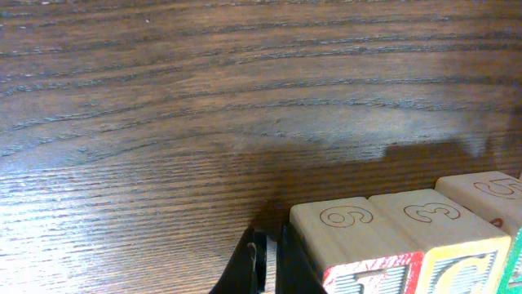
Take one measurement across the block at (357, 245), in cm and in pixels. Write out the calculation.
True span ~ 3.2 cm
Endpoints: (304, 245), (416, 245)
Apparent span = 416 - 304 = 112 px
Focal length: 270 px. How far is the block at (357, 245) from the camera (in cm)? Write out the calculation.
Depth = focal length * true span / apparent span = 270 * 3.2 / 112 = 7.7 cm
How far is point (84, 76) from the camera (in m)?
0.071
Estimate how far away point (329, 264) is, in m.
0.070
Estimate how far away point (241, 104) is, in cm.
8.1
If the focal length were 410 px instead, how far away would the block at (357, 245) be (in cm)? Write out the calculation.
Depth = focal length * true span / apparent span = 410 * 3.2 / 112 = 11.7 cm
